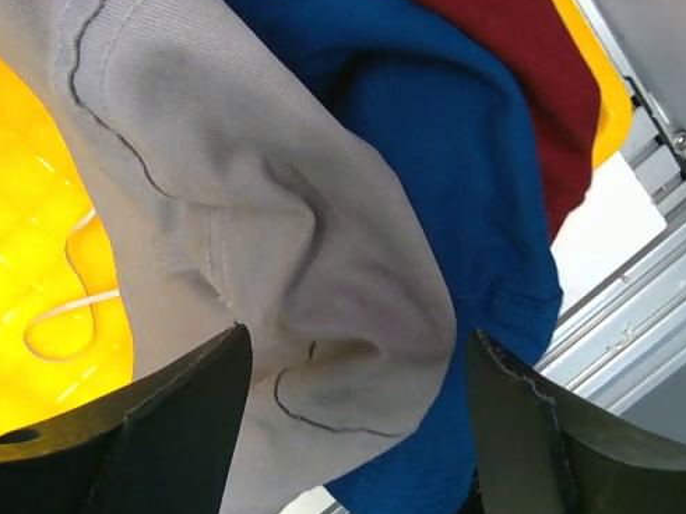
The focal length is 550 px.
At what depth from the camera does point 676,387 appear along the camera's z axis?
359mm

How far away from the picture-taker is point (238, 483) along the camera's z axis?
0.632ft

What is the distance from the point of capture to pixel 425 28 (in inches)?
5.14

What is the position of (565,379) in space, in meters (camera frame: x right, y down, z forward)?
(0.146, 0.080, 0.346)

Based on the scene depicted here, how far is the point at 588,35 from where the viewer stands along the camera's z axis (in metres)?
0.216

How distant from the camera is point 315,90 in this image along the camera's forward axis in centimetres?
14.9

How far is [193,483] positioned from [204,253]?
0.253ft

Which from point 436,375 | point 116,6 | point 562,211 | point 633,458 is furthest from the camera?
point 562,211

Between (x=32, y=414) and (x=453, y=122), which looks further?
(x=32, y=414)

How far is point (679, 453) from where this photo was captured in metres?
0.067

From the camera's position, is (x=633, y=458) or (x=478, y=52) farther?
(x=478, y=52)

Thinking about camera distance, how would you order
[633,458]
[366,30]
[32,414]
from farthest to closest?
[32,414], [366,30], [633,458]

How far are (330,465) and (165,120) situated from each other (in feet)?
0.378

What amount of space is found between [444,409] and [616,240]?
19.0 centimetres

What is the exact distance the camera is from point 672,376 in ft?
1.165

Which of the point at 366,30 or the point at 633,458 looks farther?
the point at 366,30

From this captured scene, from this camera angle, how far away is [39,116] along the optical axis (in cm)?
25.8

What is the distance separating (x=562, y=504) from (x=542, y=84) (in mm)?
116

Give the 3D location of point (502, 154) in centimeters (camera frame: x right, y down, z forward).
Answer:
(4.4, -2.8, 14.8)

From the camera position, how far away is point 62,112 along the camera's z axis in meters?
0.130

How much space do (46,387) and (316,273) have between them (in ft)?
0.759

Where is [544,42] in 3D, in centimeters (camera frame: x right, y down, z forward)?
(5.4, -5.7, 14.5)

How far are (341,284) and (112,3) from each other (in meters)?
0.078
